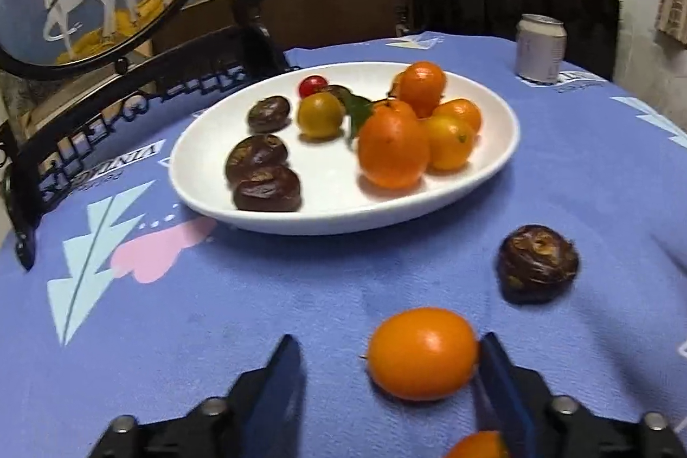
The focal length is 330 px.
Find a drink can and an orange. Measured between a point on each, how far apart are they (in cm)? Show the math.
Drink can: at (540, 34), depth ≈ 31.5 cm
Orange: at (422, 354), depth ≈ 10.9 cm
Difference across the image ≈ 35.2 cm
Depth difference = 31.5 − 10.9 = 20.6 cm
Distance = √(difference across the image² + depth difference²) = √(35.2² + 20.6²) = 40.8 cm
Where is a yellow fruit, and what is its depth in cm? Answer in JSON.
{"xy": [320, 112], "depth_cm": 22.9}
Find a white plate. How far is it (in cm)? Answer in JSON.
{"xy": [338, 200], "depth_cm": 19.6}
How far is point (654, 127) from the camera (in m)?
0.281
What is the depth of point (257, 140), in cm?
20.4
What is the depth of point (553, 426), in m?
0.068
